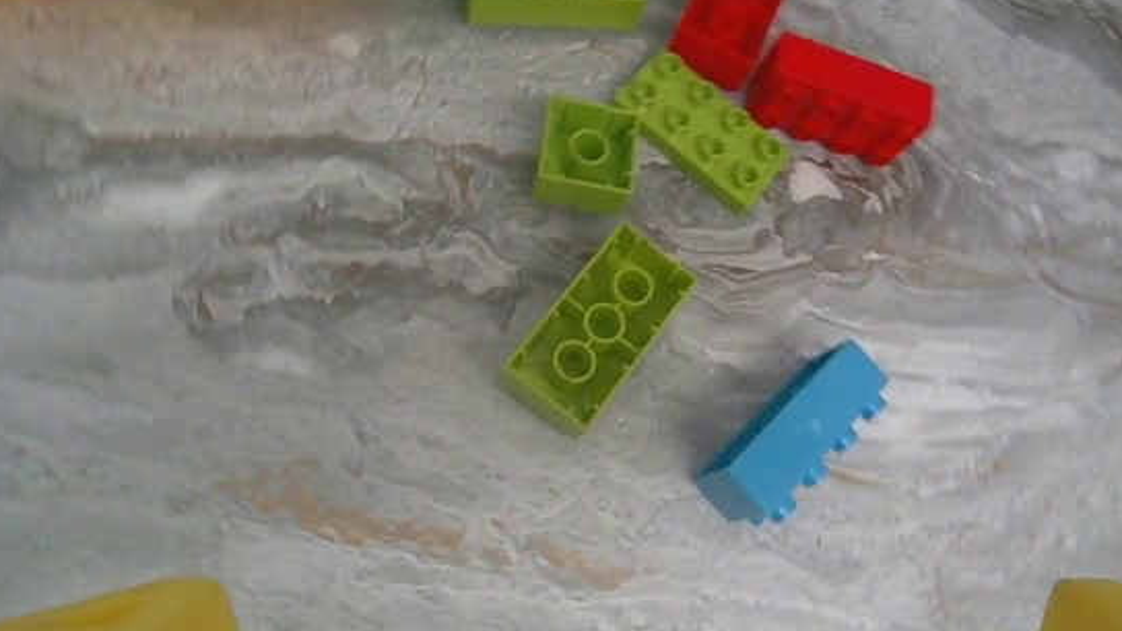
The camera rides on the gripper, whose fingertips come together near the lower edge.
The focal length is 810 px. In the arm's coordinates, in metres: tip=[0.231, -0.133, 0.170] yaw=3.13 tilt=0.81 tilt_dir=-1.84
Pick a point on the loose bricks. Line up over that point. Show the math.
Loose bricks: at (599, 326)
Where the gripper would land: (496, 609)
Gap right in the picture ≈ 0.027 m
Gap up in the picture ≈ 0.087 m
Picture right, in the arm's axes = (cos(yaw), sin(yaw)) = (cos(3.13), sin(3.13)) = (-1.000, 0.012)
Picture up, in the arm's axes = (-sin(yaw), cos(yaw)) = (-0.012, -1.000)
Move = gap right × picture right + gap up × picture up = 0.027 × (-1.000, 0.012) + 0.087 × (-0.012, -1.000) = (-0.028, -0.087) m
Target = tip + move = (0.231, -0.133) + (-0.028, -0.087) = (0.203, -0.220) m
Distance to move = √((-0.028)² + (-0.087)²) = 0.091 m
Lined up already (within 0.02 m)? 0.091 ≥ 0.02, so no
